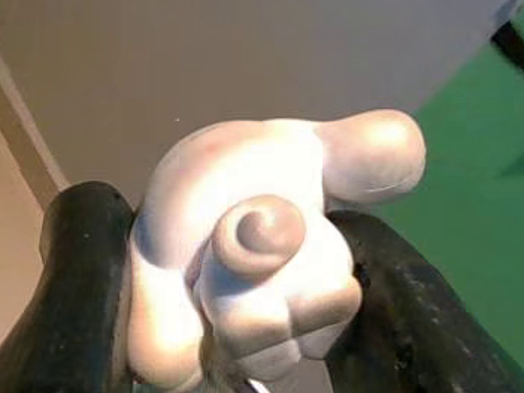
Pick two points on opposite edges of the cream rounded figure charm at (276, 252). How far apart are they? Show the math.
Physical size ≈ 3.5 cm
Endpoints: (267, 122), (285, 370)
Size in the image = √((285 − 267)² + (370 − 122)²) = 249 px
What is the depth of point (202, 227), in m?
0.081
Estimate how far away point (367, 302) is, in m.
0.078
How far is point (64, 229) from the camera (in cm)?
8.7
